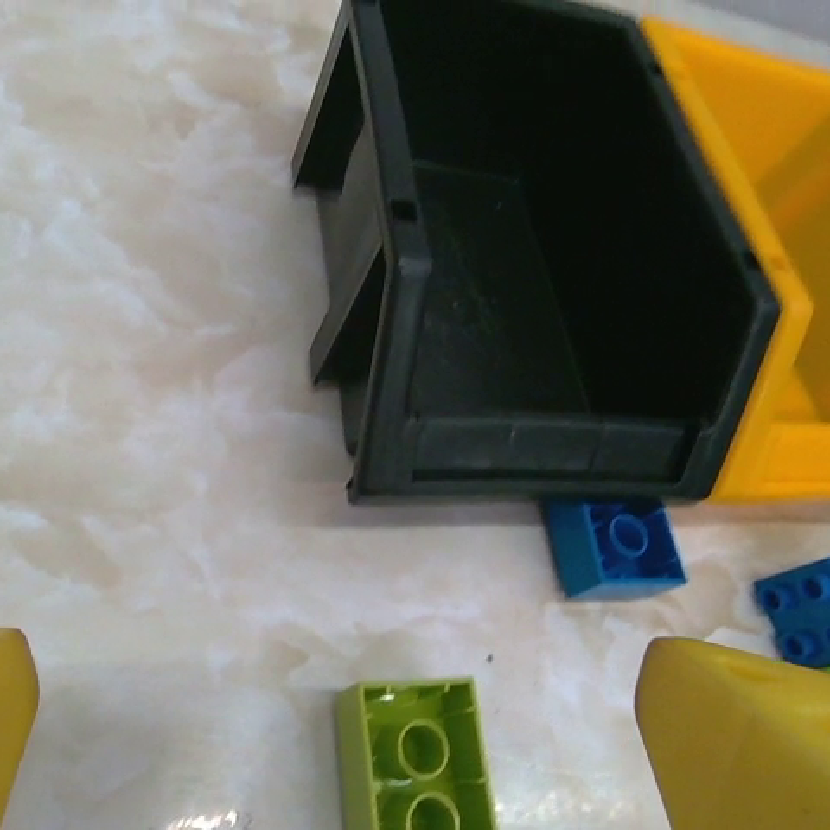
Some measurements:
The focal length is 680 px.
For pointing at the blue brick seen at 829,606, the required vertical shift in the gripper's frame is down.
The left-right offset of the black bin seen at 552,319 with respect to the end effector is 88 millimetres right.
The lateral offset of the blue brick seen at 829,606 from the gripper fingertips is 160 millimetres right.
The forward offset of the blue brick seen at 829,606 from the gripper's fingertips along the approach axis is 102 millimetres.
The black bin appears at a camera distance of 276 millimetres.
